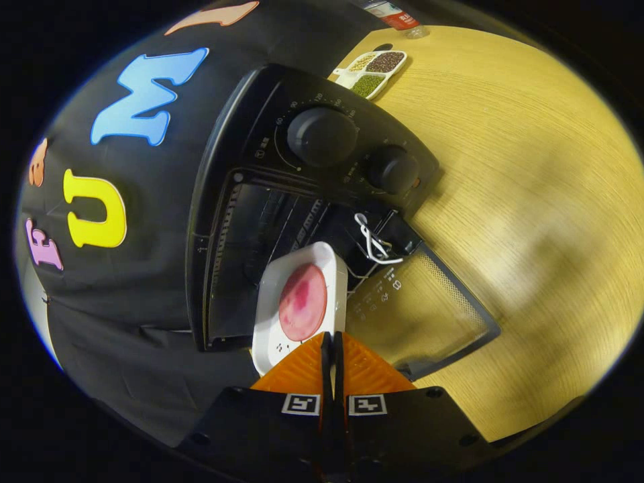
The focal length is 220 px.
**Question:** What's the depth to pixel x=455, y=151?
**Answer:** 156 mm

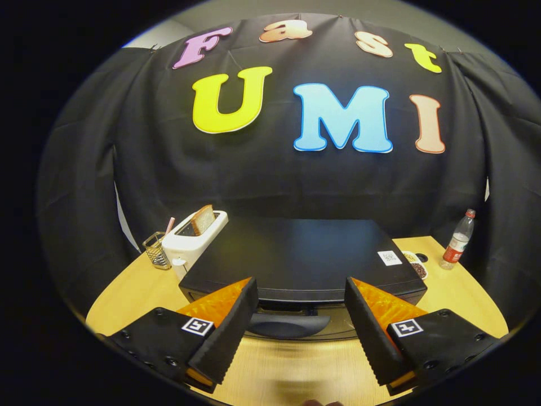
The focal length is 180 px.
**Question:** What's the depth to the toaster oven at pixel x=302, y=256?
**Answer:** 253 mm

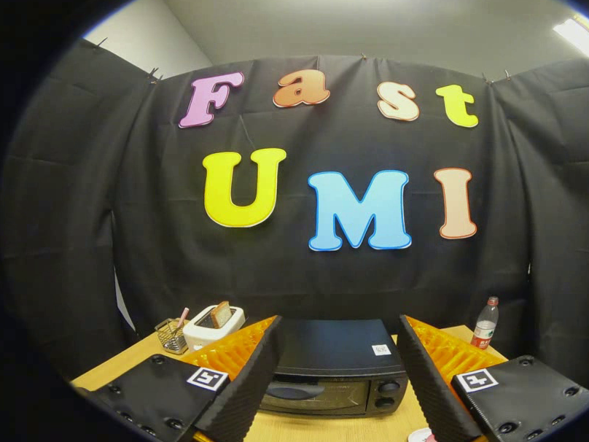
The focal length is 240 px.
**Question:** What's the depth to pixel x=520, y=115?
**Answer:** 557 mm

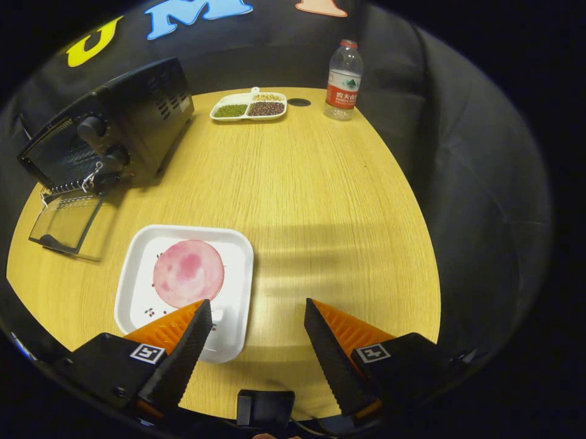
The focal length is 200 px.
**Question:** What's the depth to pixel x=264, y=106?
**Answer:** 334 mm

